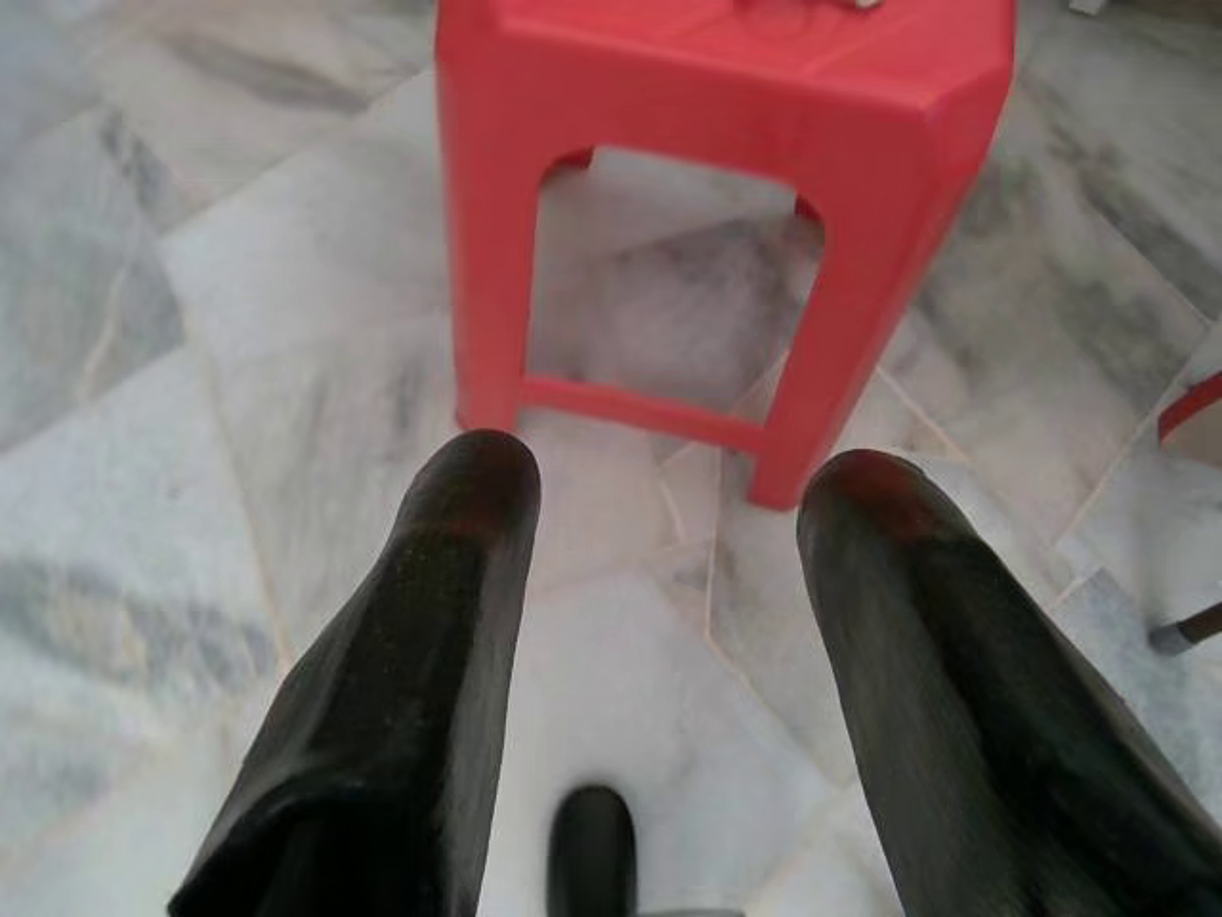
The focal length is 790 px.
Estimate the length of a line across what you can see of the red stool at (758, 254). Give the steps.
Actual size: about 28.3 cm
Edge pixels: (451, 254), (932, 254)
Size in pixels = 932 - 451 = 481 px
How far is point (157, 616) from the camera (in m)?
0.67
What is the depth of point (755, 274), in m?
0.84
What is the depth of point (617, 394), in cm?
61.7
